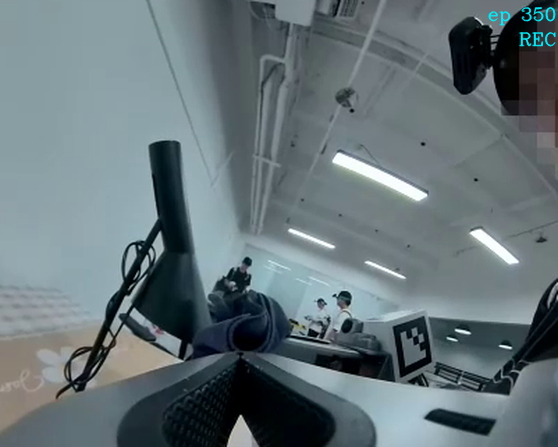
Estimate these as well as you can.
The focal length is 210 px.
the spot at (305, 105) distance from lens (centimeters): 281
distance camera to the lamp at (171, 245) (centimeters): 26
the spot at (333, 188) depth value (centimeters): 425
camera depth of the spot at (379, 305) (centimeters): 541
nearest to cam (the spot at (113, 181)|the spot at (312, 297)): spot at (113, 181)
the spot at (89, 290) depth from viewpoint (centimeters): 90
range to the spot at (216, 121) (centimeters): 204
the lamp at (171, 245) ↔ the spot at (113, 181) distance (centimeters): 105
